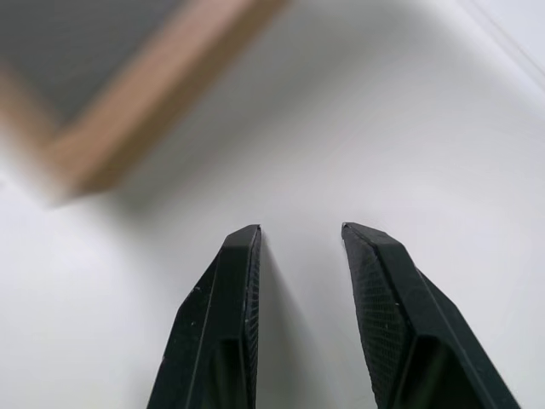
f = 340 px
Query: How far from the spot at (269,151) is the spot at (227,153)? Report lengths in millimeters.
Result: ~13 millimeters
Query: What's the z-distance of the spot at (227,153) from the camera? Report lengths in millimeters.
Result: ~107 millimeters
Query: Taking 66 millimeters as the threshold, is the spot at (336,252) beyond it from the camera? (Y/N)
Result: Y
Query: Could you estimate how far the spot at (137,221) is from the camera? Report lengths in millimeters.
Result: ~99 millimeters
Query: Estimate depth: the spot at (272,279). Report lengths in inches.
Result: ~3.9 inches
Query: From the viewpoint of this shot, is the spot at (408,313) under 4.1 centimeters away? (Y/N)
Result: N
